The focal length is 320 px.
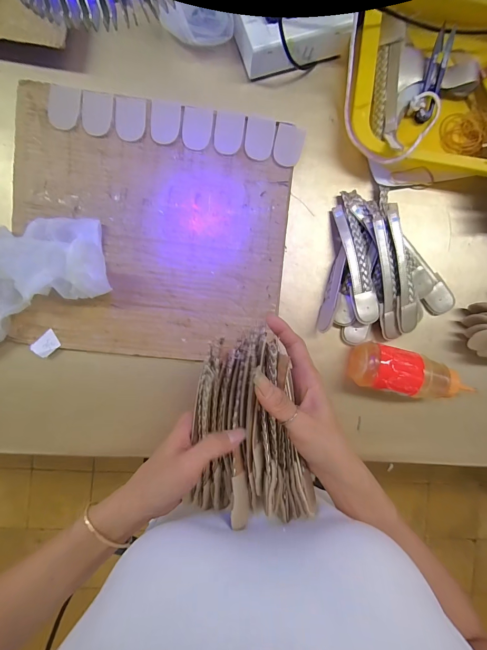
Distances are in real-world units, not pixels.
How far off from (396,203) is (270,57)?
216 mm

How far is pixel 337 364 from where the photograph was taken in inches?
15.13

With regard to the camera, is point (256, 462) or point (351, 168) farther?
point (351, 168)

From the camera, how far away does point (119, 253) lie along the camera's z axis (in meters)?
0.358

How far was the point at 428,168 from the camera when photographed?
381 millimetres

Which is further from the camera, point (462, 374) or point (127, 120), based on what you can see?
point (462, 374)

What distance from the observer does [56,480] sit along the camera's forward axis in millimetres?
1064

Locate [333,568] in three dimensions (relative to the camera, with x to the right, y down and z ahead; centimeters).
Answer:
(5.5, 14.9, 19.4)

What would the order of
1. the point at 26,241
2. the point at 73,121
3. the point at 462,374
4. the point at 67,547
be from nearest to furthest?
the point at 67,547 < the point at 26,241 < the point at 73,121 < the point at 462,374

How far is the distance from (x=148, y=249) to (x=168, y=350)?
0.117 meters

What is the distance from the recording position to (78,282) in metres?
0.312

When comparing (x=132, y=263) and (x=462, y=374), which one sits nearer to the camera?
(x=132, y=263)

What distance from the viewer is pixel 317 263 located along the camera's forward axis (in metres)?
0.382

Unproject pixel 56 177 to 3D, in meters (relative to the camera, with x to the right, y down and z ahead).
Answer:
(-0.207, -0.163, 0.349)

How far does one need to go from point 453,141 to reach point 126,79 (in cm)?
39.4

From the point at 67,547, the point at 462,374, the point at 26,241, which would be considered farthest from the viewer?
the point at 462,374

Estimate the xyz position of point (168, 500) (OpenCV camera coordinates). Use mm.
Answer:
(-59, 139, 249)

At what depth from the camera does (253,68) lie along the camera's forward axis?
1.159 feet

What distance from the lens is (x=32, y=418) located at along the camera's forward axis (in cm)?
37.0

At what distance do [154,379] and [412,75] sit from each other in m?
0.469

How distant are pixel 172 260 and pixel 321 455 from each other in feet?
0.835

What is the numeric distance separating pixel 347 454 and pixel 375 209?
26.5 cm

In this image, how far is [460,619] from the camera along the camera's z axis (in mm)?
274
